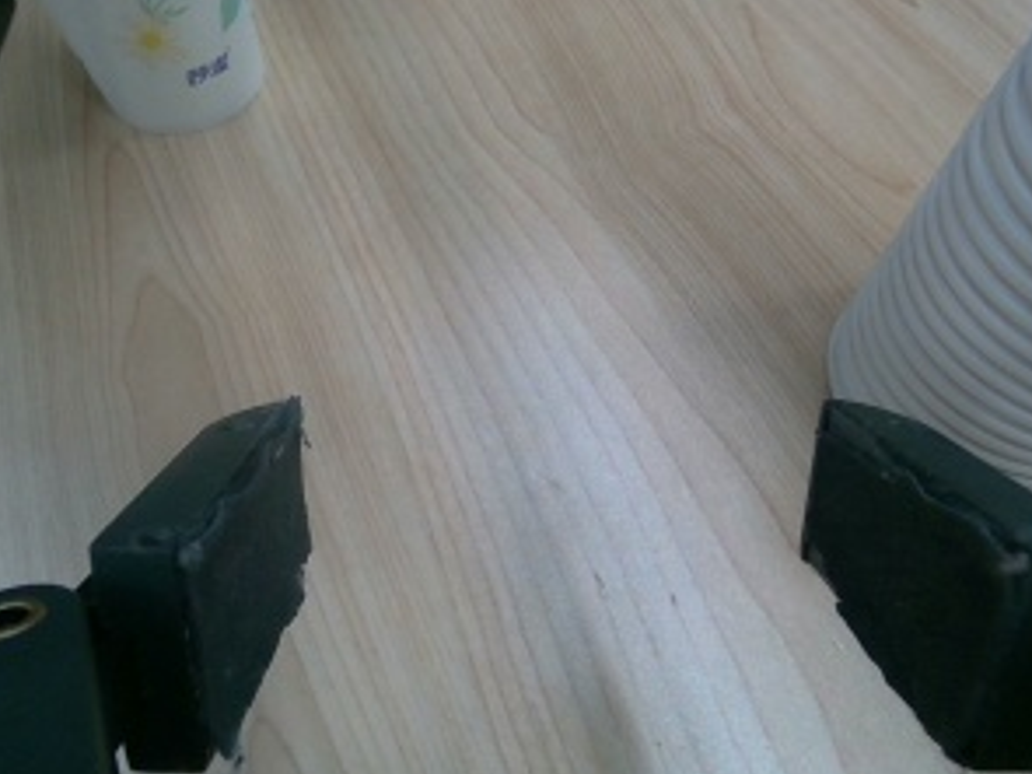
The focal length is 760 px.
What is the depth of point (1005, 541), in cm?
6.7
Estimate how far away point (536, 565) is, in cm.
17.8
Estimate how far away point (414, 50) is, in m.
0.265
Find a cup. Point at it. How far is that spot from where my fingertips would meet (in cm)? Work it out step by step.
Where the fingertips would meet: pixel (554, 453), depth ≈ 11.2 cm
Cup: pixel (166, 43), depth ≈ 21.9 cm
Ahead = object depth - fingertip depth = 21.9 - 11.2 = 10.7 cm
Right of the fingertips ≈ -10.4 cm
Down from the fingertips ≈ -11.2 cm
Straight-line distance = √(ahead² + right² + down²) = √(10.7² + (-10.4)² + (-11.2)²) = 18.7 cm
